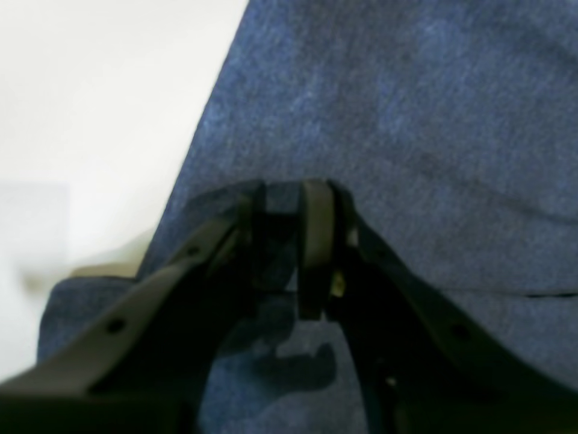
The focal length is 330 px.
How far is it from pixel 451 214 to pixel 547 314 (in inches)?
4.18

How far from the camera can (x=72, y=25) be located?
0.346 feet

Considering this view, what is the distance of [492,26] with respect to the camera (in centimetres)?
15.1

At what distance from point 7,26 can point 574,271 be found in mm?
297

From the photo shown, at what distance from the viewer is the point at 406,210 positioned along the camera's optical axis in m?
0.15

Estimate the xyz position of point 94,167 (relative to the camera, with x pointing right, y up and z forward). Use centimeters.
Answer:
(-6.7, 1.7, 11.5)

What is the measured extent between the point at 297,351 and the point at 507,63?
0.17 metres

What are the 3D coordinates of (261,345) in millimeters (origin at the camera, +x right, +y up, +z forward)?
(-12, -54, 138)

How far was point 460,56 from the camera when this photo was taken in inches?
5.85

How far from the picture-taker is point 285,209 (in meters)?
0.13

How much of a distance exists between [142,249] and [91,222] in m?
0.02

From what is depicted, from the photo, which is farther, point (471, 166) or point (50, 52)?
point (471, 166)

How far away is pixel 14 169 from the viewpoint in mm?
108

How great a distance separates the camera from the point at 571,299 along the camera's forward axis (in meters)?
0.20

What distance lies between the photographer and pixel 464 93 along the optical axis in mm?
153

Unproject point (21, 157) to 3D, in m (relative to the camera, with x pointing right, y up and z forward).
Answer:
(-0.088, 0.020, 0.108)

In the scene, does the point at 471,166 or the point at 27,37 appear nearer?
the point at 27,37

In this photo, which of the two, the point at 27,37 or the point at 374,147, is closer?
the point at 27,37

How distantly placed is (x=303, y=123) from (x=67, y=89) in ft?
0.27

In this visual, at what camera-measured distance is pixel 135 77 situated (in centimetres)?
11.3

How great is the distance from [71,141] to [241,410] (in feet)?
0.43
